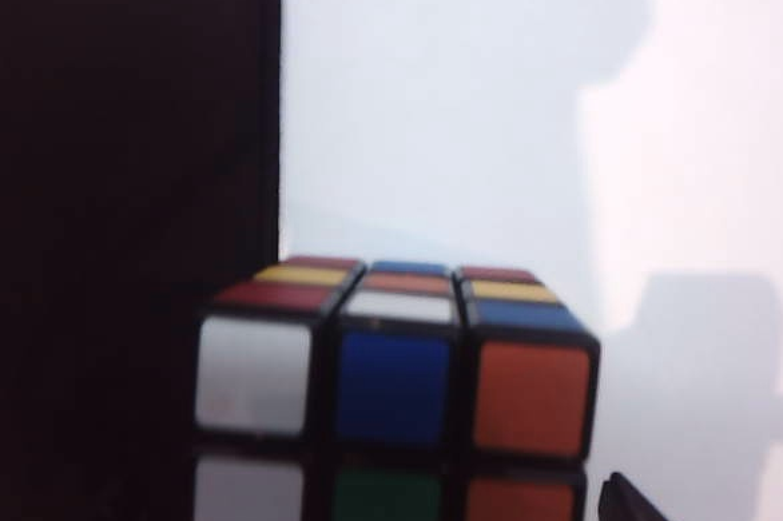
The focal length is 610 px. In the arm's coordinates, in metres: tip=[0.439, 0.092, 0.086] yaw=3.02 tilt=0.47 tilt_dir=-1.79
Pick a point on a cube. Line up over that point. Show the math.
Cube: pixel (393, 421)
Spot straight below the gripper: (378, 495)
Error right in the picture ~ 0.003 m
Error up in the picture ~ 0.015 m
Picture right, in the arm's axes = (cos(yaw), sin(yaw)) = (cos(3.02), sin(3.02)) = (-0.993, 0.121)
Picture up, in the arm's axes = (-sin(yaw), cos(yaw)) = (-0.121, -0.993)
Move = error right * picture right + error up * picture up = 0.003 * (-0.993, 0.121) + 0.015 * (-0.121, -0.993) = (-0.005, -0.015) m
New position = tip + move = (0.439, 0.092) + (-0.005, -0.015) = (0.434, 0.077) m
Length of the move = sqrt((-0.005)**2 + (-0.015)**2) = 0.016 m
Already lined up (within 0.02 m)? 0.016 < 0.02, so yes
